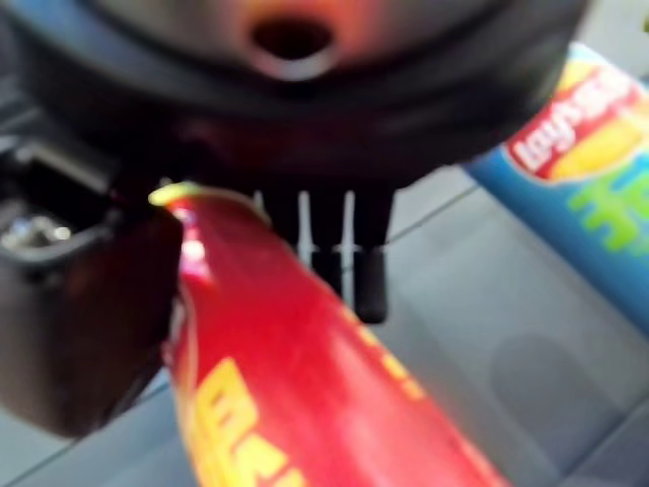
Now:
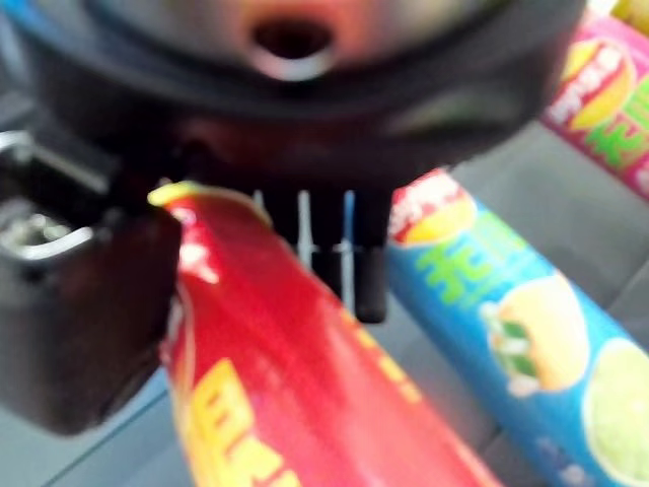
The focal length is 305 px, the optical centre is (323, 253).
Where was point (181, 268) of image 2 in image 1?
moved
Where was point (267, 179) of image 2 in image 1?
on the gripper
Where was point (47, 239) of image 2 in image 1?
moved
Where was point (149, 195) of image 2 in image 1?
on the gripper
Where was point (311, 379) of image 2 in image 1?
moved
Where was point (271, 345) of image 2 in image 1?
moved
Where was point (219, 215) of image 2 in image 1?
on the gripper
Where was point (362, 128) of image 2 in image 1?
on the gripper
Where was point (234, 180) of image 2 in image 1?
on the gripper
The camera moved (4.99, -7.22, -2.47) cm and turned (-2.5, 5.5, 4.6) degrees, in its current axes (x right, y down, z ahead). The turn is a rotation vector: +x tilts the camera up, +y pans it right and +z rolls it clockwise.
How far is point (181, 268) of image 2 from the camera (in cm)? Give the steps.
Same point in image 1: it moved, so can't triangulate
Depth ~ 7.9 cm
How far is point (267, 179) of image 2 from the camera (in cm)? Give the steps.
Same point in image 1: it moves with the camera, so can't triangulate
Depth ~ 7.0 cm
